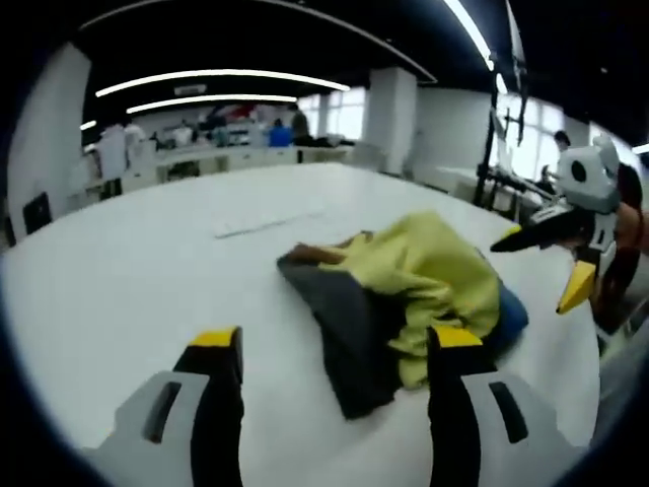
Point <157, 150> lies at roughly 3549 millimetres from the camera.
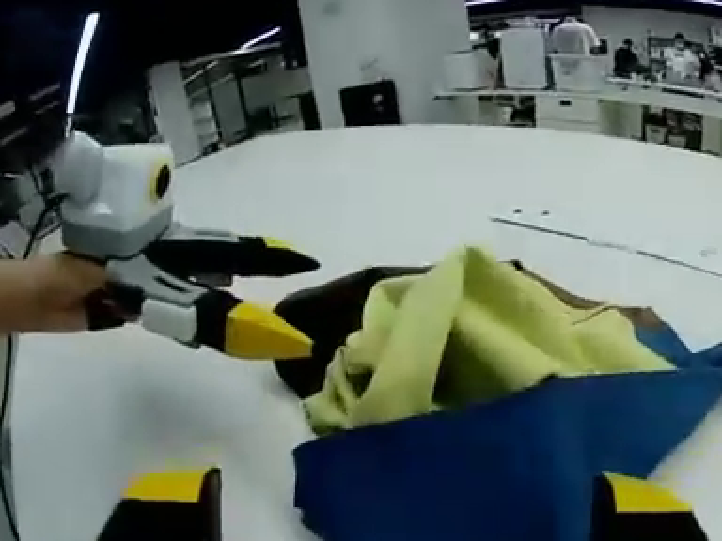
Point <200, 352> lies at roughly 323 millimetres from the camera.
